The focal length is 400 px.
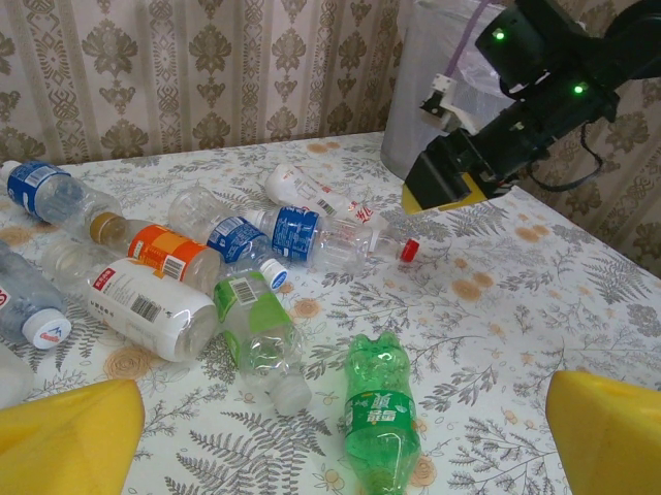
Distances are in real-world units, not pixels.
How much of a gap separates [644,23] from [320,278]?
15.04 inches

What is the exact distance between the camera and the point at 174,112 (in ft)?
2.127

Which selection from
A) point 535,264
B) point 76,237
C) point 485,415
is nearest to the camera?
point 485,415

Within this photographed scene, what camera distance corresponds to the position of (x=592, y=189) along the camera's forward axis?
2.519ft

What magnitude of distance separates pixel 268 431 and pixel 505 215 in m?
0.560

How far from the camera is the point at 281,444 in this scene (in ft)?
1.116

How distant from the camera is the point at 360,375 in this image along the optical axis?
0.349m

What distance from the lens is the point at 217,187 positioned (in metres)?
0.616

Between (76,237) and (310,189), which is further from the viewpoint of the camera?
(310,189)

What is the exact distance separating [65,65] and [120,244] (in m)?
0.283

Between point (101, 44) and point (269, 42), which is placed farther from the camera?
point (269, 42)

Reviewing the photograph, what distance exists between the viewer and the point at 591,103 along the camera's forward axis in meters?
0.339

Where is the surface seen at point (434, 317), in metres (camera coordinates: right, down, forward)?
(0.122, 0.084, 0.488)

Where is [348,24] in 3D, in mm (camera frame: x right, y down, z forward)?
(27, -411, 732)

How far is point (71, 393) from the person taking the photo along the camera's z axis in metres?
0.082

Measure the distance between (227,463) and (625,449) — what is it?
318 mm

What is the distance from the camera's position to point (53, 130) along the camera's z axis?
22.29 inches

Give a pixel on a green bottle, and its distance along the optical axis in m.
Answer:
(379, 411), 0.315 m
